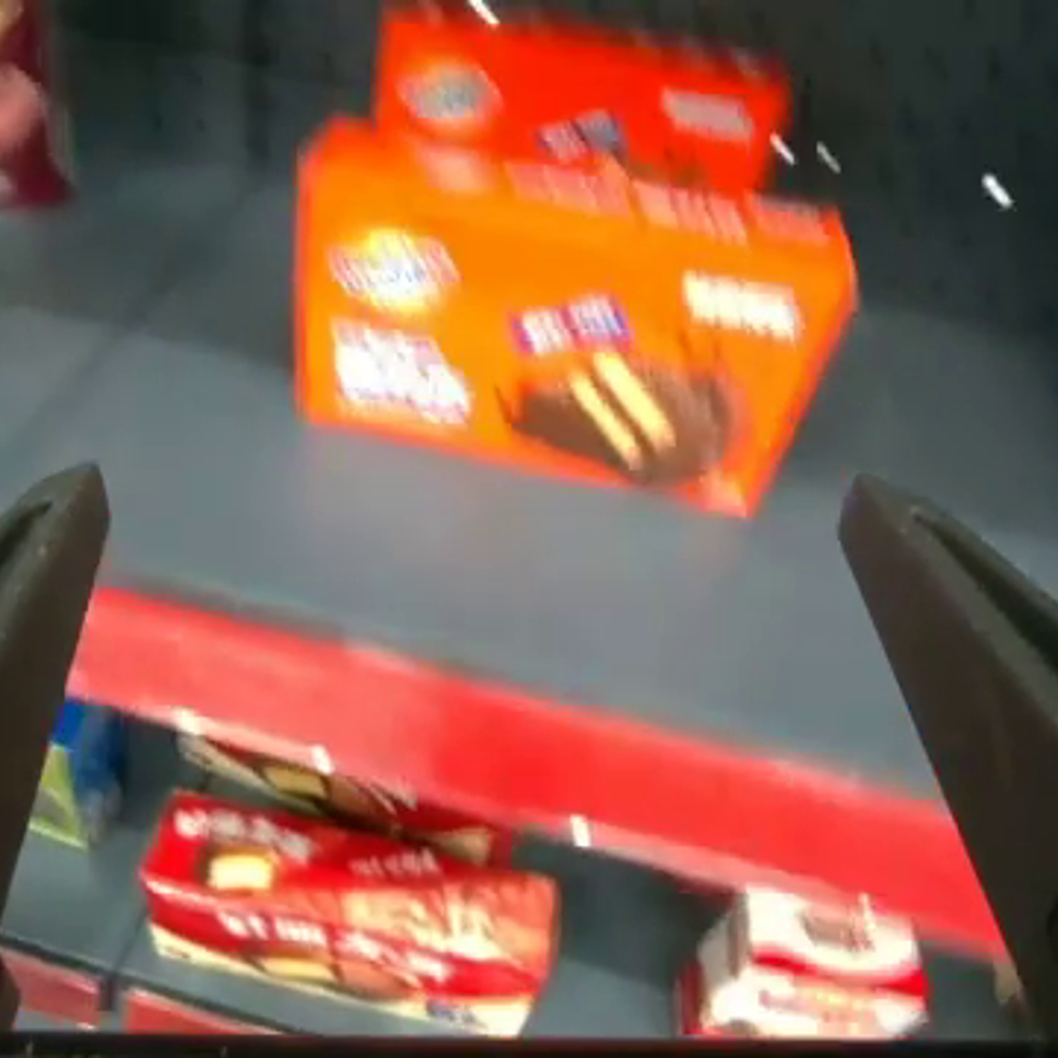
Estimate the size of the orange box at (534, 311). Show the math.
Actual size ≈ 18.2 cm
Endpoints: (297, 264), (822, 369)
Size in pixels = √((822 − 297)² + (369 − 264)²) = 535 px
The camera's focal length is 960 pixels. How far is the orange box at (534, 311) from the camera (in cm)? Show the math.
Distance = focal length × actual size / size in pixels = 960 × 18.2 / 535 = 32.7 cm
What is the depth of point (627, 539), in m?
0.353
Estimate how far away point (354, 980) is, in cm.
60.5
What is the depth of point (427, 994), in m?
0.602
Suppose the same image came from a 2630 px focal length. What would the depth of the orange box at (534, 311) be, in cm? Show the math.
Distance = focal length × actual size / size in pixels = 2630 × 18.2 / 535 = 89.5 cm
